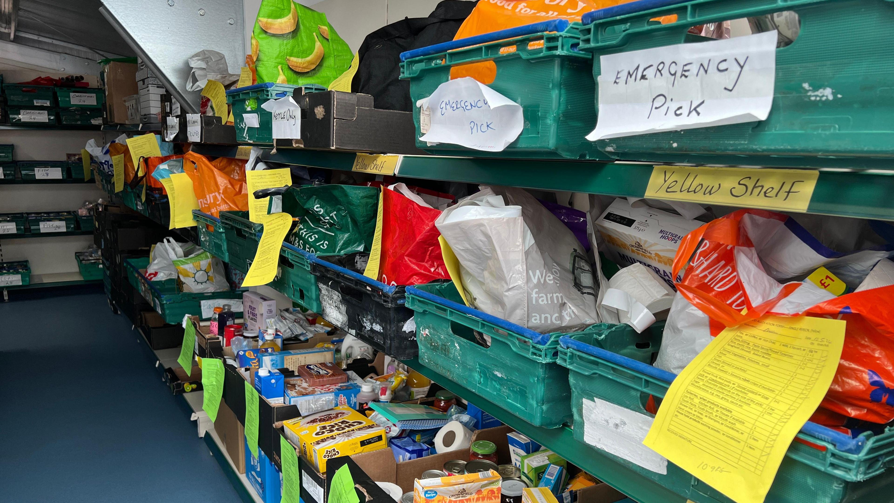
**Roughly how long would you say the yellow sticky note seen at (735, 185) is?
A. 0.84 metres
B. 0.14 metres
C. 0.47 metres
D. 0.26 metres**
D

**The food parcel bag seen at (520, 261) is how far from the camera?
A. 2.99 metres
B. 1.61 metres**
B

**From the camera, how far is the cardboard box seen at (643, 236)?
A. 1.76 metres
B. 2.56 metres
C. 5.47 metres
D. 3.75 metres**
A

